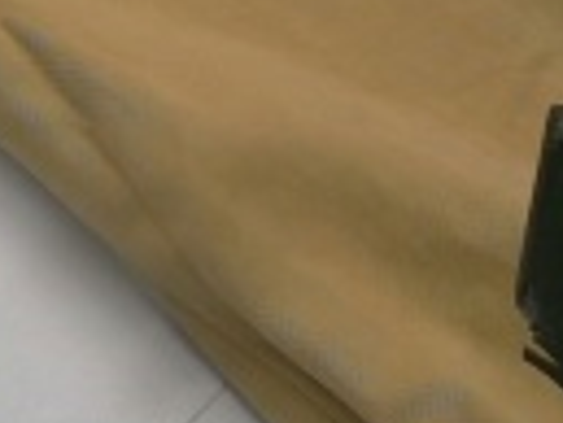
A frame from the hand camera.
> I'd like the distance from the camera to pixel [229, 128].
Around 17.5 cm
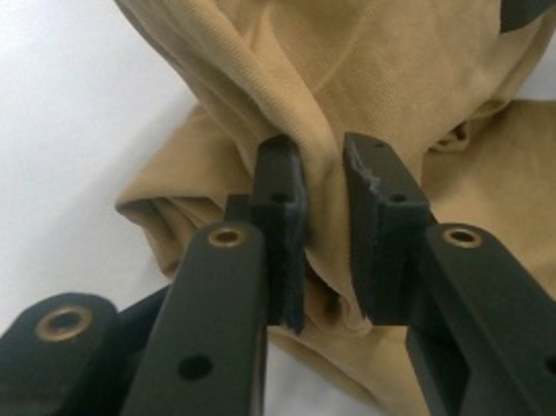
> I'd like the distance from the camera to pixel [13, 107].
Around 17.9 cm
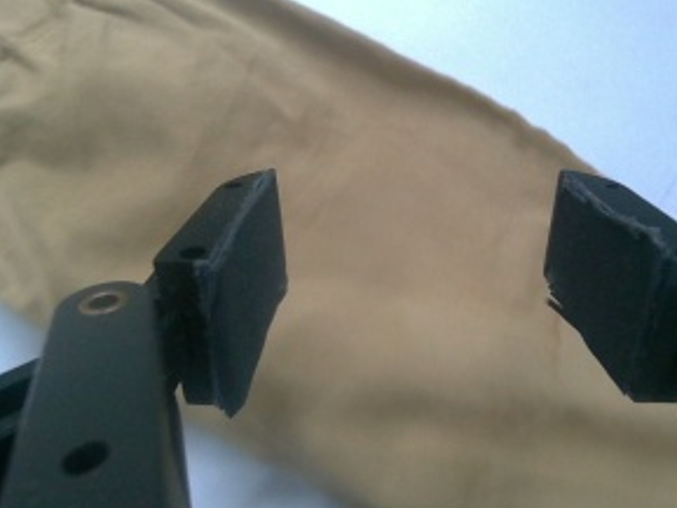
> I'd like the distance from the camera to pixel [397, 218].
Around 20.2 cm
